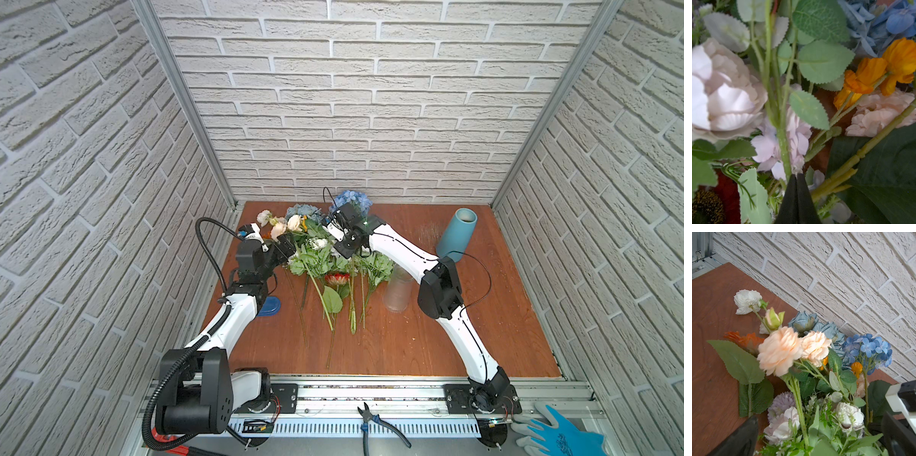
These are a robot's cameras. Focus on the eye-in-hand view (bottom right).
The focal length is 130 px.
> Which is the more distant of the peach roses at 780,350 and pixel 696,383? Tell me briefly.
pixel 696,383
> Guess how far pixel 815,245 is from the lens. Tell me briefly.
It's roughly 34.8 centimeters from the lens.
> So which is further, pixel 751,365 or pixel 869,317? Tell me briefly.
Pixel 869,317 is further away.
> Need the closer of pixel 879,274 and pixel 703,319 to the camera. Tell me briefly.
Pretty sure it's pixel 703,319.
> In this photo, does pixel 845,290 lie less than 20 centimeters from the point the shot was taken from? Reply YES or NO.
NO
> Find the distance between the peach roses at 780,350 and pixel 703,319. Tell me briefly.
Just about 21.0 centimeters.
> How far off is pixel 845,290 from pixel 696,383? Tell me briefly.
Around 41.9 centimeters.
